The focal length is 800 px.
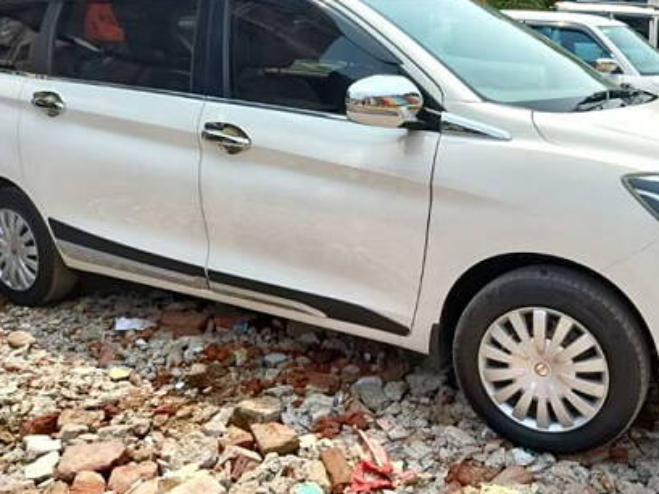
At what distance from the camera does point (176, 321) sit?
4373 millimetres

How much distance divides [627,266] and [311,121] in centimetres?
141

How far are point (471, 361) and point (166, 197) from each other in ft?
5.40

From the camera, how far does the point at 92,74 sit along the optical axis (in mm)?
4126

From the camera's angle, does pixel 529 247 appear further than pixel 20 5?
No

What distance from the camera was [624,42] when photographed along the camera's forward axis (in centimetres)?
948

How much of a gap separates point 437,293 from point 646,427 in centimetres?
105

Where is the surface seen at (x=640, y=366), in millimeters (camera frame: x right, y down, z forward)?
(1088, 418, 2727)

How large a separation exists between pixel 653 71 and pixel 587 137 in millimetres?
7462

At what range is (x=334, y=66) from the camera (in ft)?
11.0

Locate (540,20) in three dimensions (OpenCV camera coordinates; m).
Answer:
(2.53, -2.73, 9.41)

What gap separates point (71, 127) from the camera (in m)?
4.14

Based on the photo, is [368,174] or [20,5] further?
[20,5]

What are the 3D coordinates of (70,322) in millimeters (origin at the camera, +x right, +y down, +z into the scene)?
(-1405, 412, 4497)

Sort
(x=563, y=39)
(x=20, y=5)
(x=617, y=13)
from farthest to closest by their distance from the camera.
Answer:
(x=617, y=13) > (x=563, y=39) > (x=20, y=5)

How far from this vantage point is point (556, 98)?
3.25 m

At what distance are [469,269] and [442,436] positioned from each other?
2.35ft

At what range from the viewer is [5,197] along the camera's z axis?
4597 millimetres

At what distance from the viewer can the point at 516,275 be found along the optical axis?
2911 mm

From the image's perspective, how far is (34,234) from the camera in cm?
449

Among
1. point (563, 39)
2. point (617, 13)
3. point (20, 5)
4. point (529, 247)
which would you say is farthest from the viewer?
point (617, 13)

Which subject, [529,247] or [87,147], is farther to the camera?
[87,147]

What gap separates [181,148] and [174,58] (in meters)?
0.44
